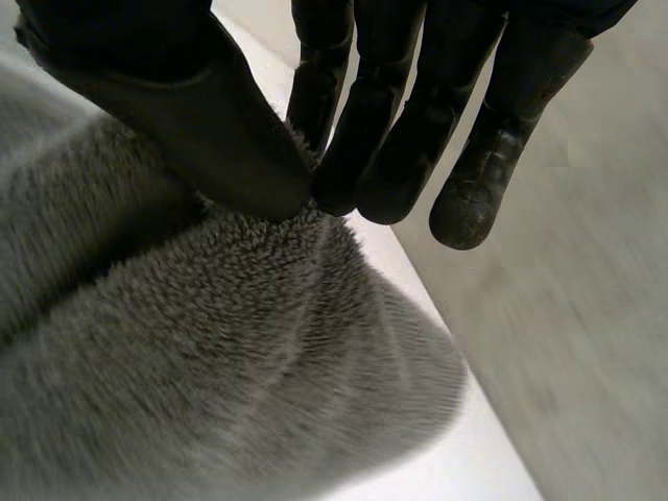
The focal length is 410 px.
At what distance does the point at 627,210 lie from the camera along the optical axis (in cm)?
53.2

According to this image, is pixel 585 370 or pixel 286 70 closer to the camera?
pixel 585 370

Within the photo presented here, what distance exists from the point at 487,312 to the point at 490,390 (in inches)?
4.44

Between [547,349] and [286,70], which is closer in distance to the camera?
[547,349]

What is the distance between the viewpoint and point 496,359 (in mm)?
596

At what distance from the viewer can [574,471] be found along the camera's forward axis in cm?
52.2

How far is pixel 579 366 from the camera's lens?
53.6cm

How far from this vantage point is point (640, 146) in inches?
21.06

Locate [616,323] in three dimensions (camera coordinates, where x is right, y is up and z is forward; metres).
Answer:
(0.366, -0.097, 0.521)

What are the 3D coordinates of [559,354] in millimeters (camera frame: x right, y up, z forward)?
(310, -145, 551)

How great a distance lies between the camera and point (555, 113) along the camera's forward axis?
0.602m

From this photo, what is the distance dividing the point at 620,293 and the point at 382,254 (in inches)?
12.63

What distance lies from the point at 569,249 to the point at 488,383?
0.725 ft

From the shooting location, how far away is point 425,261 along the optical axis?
26.92 inches

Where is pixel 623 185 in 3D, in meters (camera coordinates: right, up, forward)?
(0.388, 0.082, 0.539)

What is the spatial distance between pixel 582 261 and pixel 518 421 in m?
0.237

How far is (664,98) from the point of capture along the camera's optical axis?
528 mm

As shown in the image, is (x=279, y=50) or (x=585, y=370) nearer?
(x=585, y=370)

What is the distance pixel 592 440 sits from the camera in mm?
516

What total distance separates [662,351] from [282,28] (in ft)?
2.624

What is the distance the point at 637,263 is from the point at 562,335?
0.130 metres
